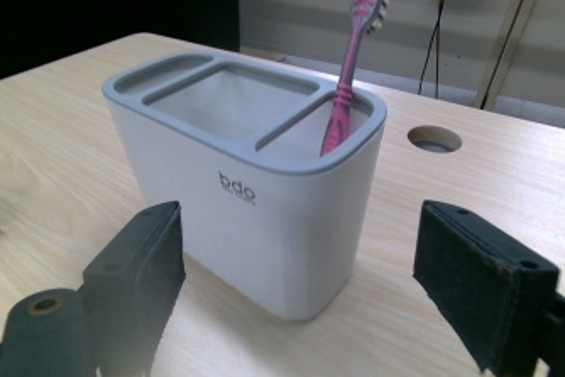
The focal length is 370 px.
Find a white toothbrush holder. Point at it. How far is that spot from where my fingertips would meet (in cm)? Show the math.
Where the fingertips would meet: at (295, 223), depth ≈ 11.2 cm
White toothbrush holder: at (247, 210), depth ≈ 16.3 cm
Ahead = object depth - fingertip depth = 16.3 - 11.2 = 5.1 cm
Right of the fingertips ≈ -1.7 cm
Down from the fingertips ≈ -0.3 cm
Total distance = sqrt(ahead^2 + right^2 + down^2) = sqrt(5.1^2 + (-1.7)^2 + (-0.3)^2) = 5.4 cm
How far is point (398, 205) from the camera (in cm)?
28.7
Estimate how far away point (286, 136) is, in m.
0.20
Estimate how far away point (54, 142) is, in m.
0.38
